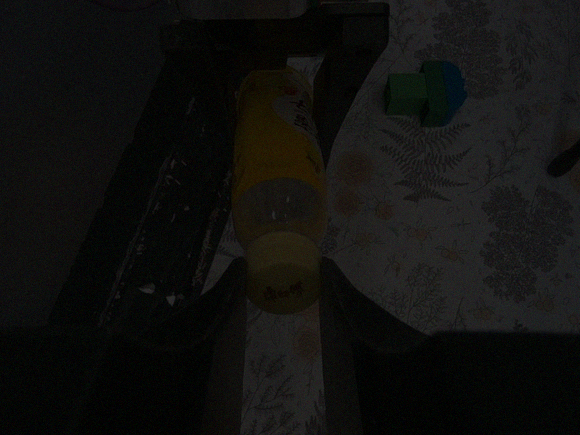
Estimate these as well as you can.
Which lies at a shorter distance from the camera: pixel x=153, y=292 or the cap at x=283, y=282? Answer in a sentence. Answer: That's the cap at x=283, y=282.
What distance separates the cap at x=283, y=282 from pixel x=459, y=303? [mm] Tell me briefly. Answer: ~272 mm
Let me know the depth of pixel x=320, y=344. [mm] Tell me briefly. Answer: Roughly 65 mm from the viewpoint.
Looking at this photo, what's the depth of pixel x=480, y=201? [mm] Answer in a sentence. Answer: The depth is 368 mm.
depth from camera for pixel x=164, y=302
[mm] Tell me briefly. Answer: About 358 mm from the camera.
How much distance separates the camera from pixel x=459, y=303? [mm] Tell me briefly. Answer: About 339 mm.
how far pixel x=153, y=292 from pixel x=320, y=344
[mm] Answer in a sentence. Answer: That's roughly 334 mm.
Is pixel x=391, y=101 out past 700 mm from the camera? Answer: No.
